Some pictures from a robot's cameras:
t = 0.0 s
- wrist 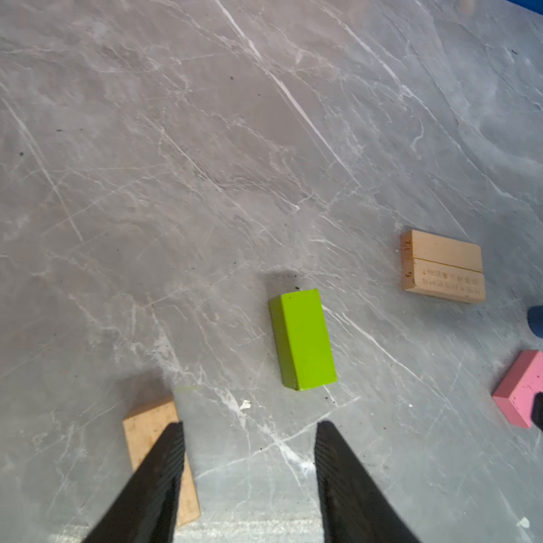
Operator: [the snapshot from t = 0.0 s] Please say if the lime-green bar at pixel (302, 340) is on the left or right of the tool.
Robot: Right.
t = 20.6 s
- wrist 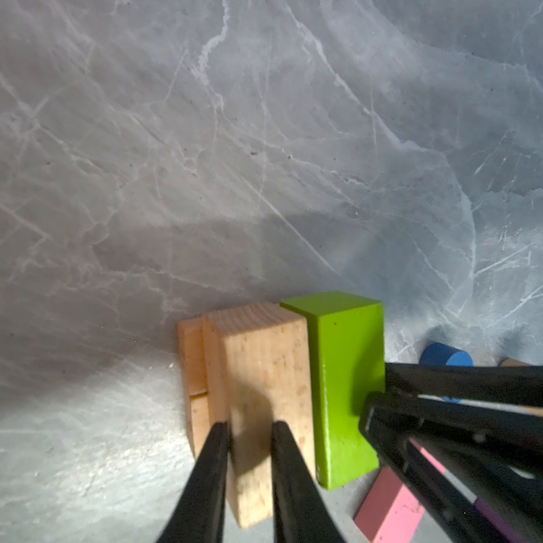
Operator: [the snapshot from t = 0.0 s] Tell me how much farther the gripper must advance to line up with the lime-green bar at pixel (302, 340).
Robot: 0.102m.
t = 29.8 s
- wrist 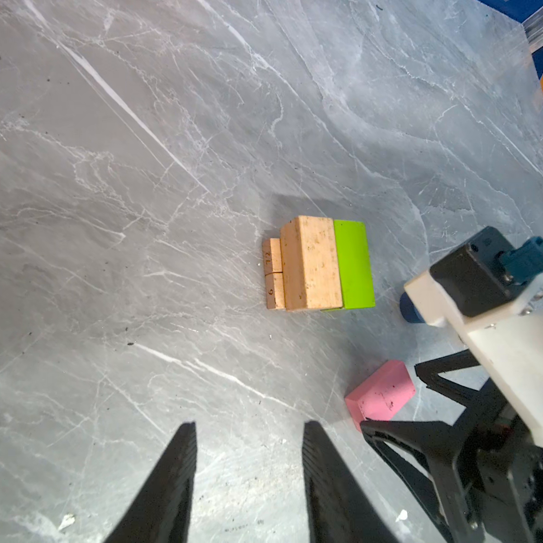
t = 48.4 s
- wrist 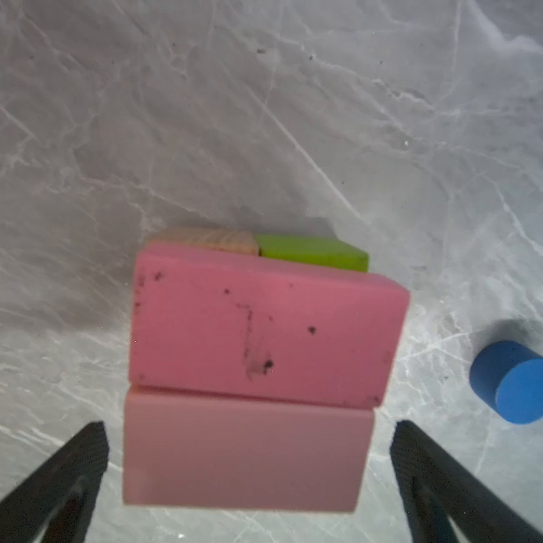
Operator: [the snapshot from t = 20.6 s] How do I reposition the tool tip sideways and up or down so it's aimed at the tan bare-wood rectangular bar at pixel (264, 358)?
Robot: Right 0.005m / up 0.021m.
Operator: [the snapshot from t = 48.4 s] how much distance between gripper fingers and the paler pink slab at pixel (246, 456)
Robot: 0.019m.
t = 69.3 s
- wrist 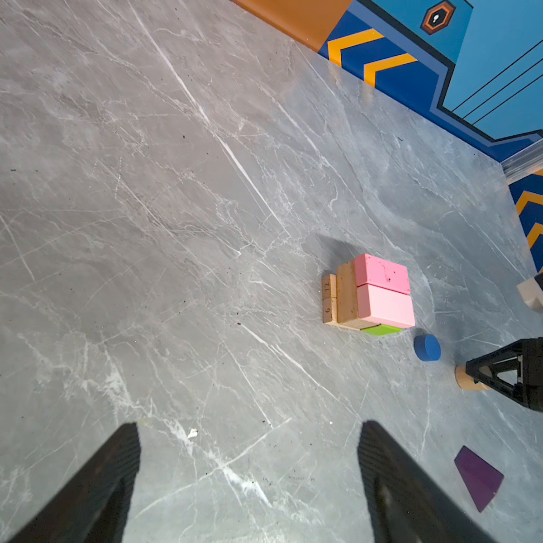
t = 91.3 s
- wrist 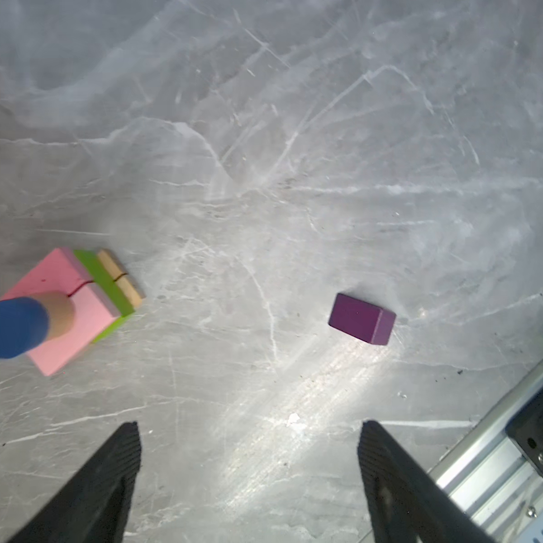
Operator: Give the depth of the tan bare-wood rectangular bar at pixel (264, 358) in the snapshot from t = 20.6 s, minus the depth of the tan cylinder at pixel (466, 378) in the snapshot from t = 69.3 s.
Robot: -0.296m.
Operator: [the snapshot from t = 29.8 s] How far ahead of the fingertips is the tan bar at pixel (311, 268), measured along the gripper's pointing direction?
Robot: 0.121m.
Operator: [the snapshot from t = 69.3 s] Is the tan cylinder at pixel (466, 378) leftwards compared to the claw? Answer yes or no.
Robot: No.
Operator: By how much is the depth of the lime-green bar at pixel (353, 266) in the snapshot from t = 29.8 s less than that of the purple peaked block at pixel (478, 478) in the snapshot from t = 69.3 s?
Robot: 0.117m.
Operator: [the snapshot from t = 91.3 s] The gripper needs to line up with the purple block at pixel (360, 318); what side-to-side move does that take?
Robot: Right 0.096m.
